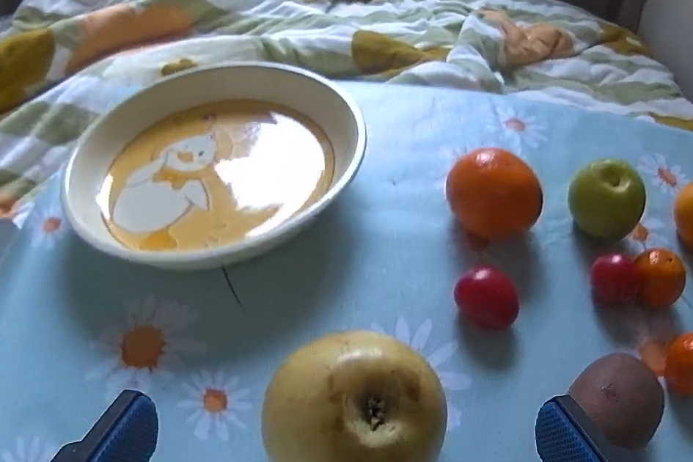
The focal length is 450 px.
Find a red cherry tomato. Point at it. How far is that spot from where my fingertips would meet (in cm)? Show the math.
Where the fingertips would meet: at (348, 385), depth ~ 13.1 cm
Red cherry tomato: at (487, 298), depth ~ 21.4 cm
Forward = object depth - fingertip depth = 21.4 - 13.1 = 8.3 cm
Right of the fingertips ~ 6.8 cm
Down from the fingertips ~ -2.0 cm
Straight-line distance = sqrt(forward**2 + right**2 + down**2) = sqrt(8.3**2 + 6.8**2 + (-2.0)**2) = 10.9 cm
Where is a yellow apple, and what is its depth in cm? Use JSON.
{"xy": [353, 419], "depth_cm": 14.2}
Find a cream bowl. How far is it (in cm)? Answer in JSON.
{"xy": [131, 251], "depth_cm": 20.8}
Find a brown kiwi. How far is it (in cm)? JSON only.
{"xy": [620, 397], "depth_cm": 16.6}
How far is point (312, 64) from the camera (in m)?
0.714
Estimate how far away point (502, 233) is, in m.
0.245
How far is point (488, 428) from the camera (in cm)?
19.5
